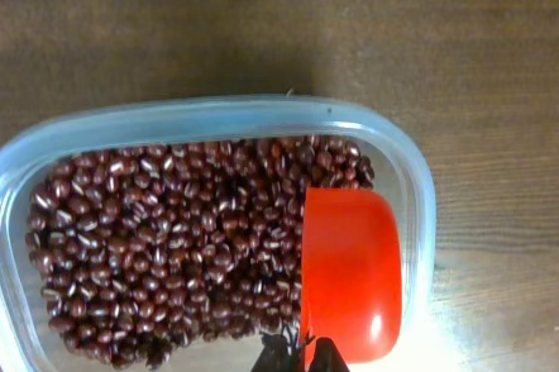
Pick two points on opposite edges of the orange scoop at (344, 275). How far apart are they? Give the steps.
Physical size ≈ 2.8 cm
Opposite edges: (302, 275), (400, 275)
Size in pixels = 400 - 302 = 98 px
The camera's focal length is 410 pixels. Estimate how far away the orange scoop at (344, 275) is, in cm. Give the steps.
Distance from the camera = focal length × physical size / size in pixels = 410 × 2.8 / 98 = 11.7 cm
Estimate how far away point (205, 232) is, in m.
0.167
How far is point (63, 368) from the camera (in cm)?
15.5
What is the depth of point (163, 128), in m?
0.130
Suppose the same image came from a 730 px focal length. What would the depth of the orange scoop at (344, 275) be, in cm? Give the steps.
Distance from the camera = focal length × physical size / size in pixels = 730 × 2.8 / 98 = 20.9 cm
